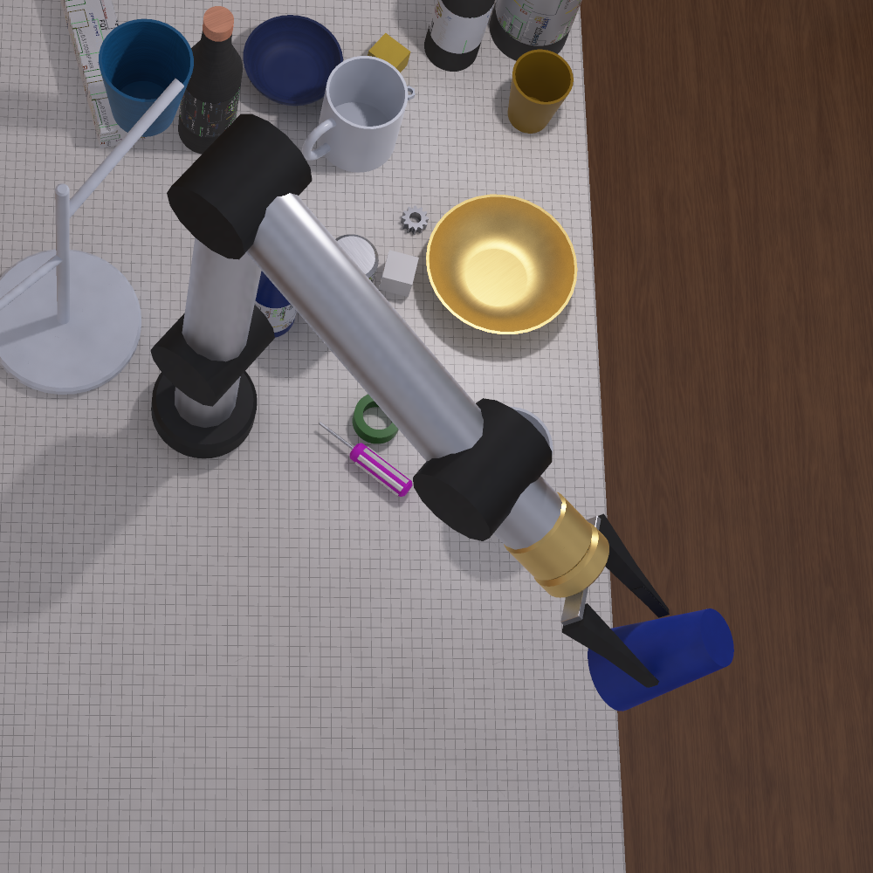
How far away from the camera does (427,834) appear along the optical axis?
2.244 meters

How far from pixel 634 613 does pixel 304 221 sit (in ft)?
4.190

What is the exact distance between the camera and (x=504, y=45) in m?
2.544

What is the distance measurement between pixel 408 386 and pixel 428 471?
72 millimetres

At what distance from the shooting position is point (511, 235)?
2472 mm

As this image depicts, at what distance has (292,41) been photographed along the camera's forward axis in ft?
8.247

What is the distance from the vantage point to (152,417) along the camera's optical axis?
2343 mm

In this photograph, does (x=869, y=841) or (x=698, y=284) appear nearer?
(x=869, y=841)

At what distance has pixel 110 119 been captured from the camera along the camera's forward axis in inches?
95.25

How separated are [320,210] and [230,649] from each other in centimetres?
49.2

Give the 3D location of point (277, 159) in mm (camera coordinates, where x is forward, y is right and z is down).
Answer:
(1849, -128, -222)

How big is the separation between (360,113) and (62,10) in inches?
13.40

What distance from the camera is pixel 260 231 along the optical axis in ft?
6.078

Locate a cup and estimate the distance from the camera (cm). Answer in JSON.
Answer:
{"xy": [538, 89], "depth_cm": 252.5}

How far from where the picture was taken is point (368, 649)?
230.0 cm

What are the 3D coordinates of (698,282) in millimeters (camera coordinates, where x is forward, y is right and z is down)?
(3197, 363, -213)

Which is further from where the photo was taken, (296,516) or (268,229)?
(296,516)

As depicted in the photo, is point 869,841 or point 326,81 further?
point 869,841
